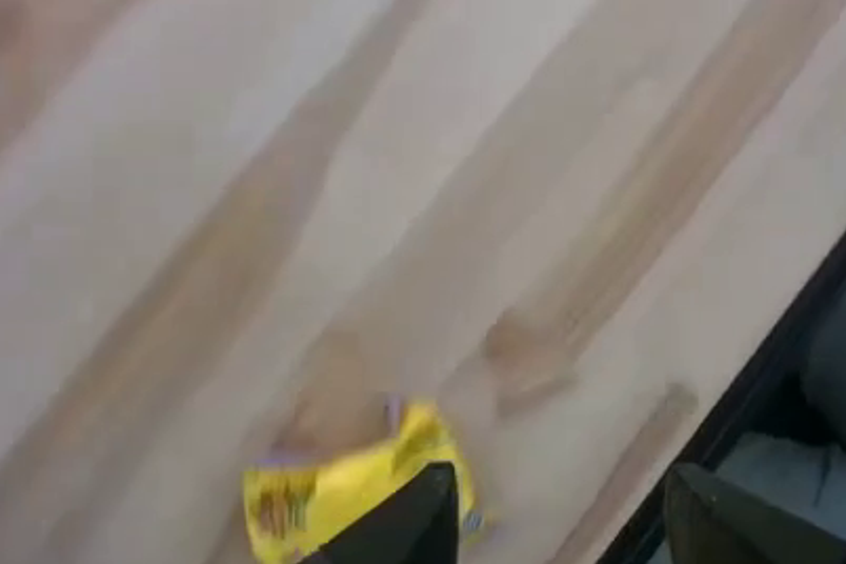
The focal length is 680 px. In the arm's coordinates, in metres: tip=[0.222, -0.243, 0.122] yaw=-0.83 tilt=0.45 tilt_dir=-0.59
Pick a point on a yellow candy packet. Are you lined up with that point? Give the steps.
Yellow candy packet: at (308, 499)
Where the gripper would land: (368, 346)
Gap right in the picture ≈ -0.025 m
Gap up in the picture ≈ -0.042 m
Picture right, in the arm's axes = (cos(yaw), sin(yaw)) = (cos(-0.83), sin(-0.83)) = (0.675, -0.738)
Picture up, in the arm's axes = (-sin(yaw), cos(yaw)) = (0.738, 0.675)
Move = gap right * picture right + gap up * picture up = -0.025 * (0.675, -0.738) + (-0.042) * (0.738, 0.675) = (-0.048, -0.010) m
New position = tip + move = (0.222, -0.243) + (-0.048, -0.010) = (0.174, -0.253) m
Length of the move = sqrt((-0.048)^2 + (-0.010)^2) = 0.049 m
Lined up (within 0.02 m)? 0.049 >= 0.02, so no
